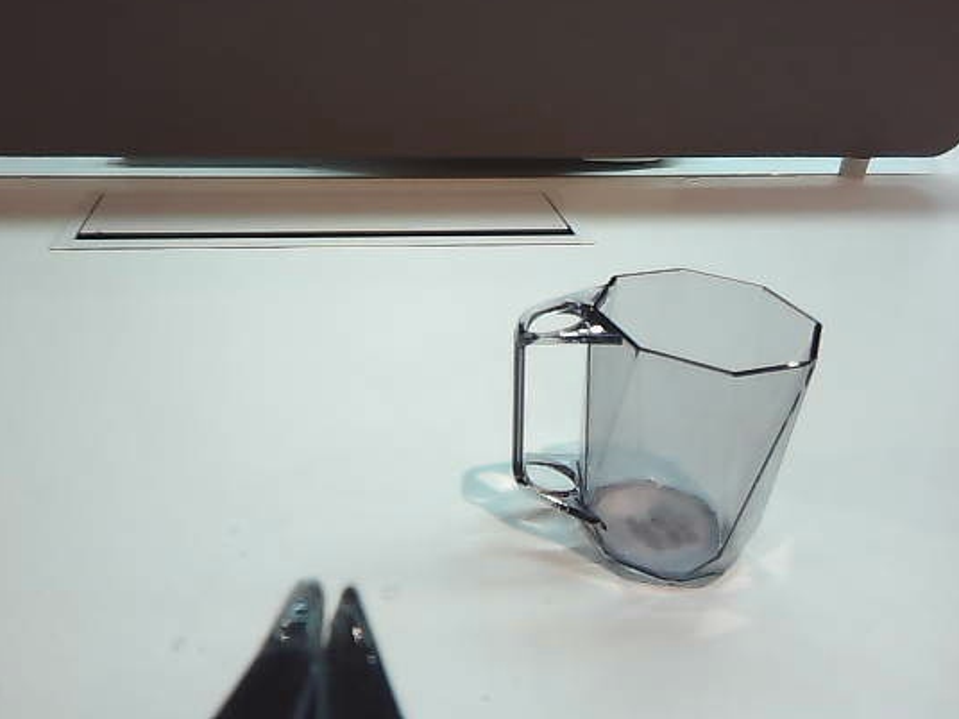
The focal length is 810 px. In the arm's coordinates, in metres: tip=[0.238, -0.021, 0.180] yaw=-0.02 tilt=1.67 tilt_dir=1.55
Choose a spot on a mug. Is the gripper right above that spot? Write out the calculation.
Mug: pixel (680, 426)
Going straight down, the gripper lands: below the image
Gap right in the image ~ 0.103 m
Gap up in the image ~ 0.166 m
Image right, in the arm's axes = (cos(yaw), sin(yaw)) = (cos(-0.02), sin(-0.02)) = (1.000, -0.020)
Image up, in the arm's axes = (-sin(yaw), cos(yaw)) = (0.020, 1.000)
Move = gap right * image right + gap up * image up = 0.103 * (1.000, -0.020) + 0.166 * (0.020, 1.000) = (0.106, 0.164) m
Goal = tip + move = (0.238, -0.021) + (0.106, 0.164) = (0.344, 0.143) m
Length of the move = sqrt(0.106**2 + 0.164**2) = 0.195 m
Lined up (within 0.02 m)? 0.195 >= 0.02, so no
